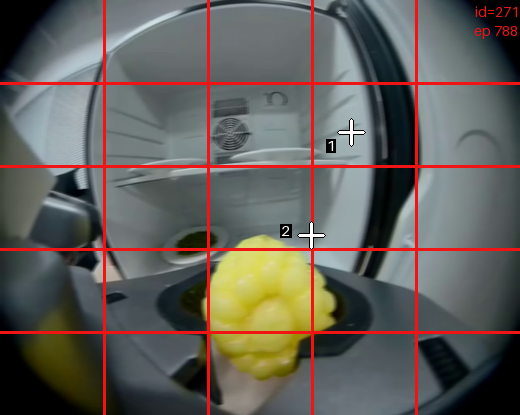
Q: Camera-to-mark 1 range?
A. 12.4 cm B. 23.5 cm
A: A. 12.4 cm
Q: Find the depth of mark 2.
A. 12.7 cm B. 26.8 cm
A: B. 26.8 cm
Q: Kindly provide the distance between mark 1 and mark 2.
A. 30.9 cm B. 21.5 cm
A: B. 21.5 cm
